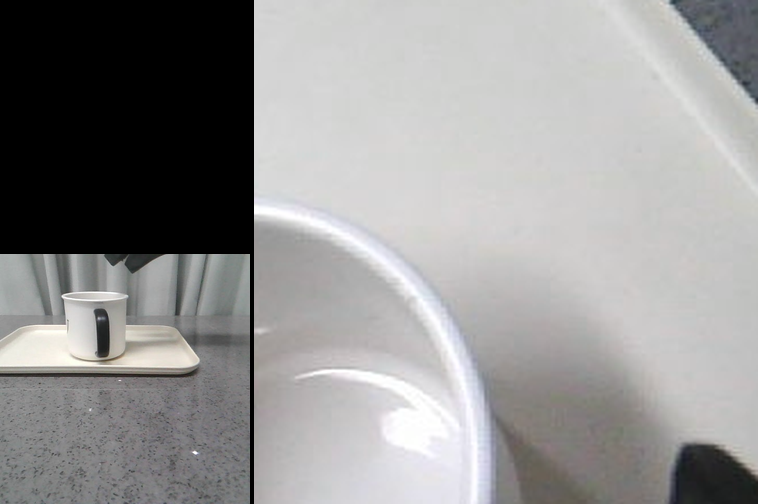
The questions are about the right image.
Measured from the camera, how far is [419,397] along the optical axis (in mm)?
262

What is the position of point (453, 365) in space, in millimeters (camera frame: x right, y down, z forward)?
(-8, 18, 173)

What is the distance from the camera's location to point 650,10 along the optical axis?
28.0cm

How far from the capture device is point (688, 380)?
25.7cm

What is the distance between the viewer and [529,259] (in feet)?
0.891

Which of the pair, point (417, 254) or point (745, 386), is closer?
point (745, 386)

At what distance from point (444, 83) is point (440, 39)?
13 millimetres

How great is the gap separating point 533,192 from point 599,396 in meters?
0.053

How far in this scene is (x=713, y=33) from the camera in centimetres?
28.9

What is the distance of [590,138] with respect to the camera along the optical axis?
0.919 ft

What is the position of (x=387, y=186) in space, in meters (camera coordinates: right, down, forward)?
(-0.030, -0.017, 0.283)

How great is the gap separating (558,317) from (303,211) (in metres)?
0.093

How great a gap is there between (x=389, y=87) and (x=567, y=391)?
9.3 cm

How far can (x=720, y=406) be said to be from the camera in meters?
0.254

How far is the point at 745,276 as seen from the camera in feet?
0.862

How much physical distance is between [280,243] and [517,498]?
0.292 feet

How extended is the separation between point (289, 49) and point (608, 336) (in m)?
0.117

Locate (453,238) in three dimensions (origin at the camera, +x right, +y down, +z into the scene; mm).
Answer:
(-13, -3, 276)

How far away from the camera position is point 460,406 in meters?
0.171
